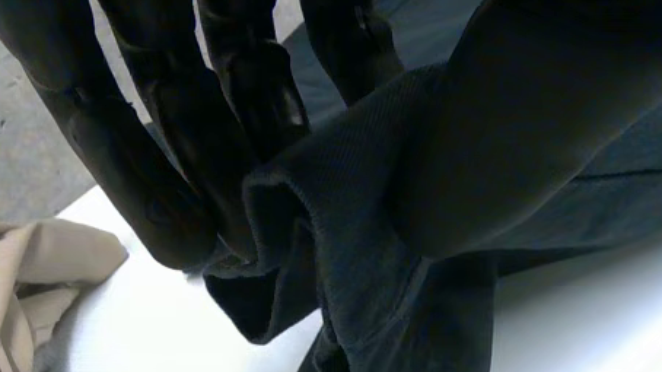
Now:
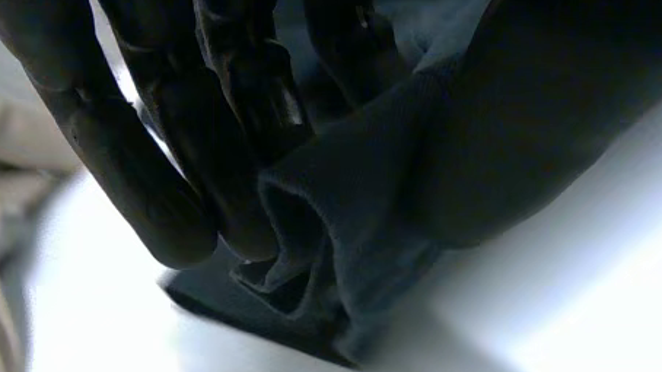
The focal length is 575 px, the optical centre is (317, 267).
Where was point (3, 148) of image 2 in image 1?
[33, 269]
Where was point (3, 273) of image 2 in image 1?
out of view
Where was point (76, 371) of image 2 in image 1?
out of view
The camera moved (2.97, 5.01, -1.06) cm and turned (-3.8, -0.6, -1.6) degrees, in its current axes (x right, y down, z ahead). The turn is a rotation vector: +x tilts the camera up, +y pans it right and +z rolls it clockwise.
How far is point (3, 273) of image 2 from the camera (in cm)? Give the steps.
In image 1: out of view, so can't triangulate
Depth ≈ 35.9 cm
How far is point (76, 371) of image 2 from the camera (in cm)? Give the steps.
In image 1: out of view, so can't triangulate
Depth ≈ 28.1 cm
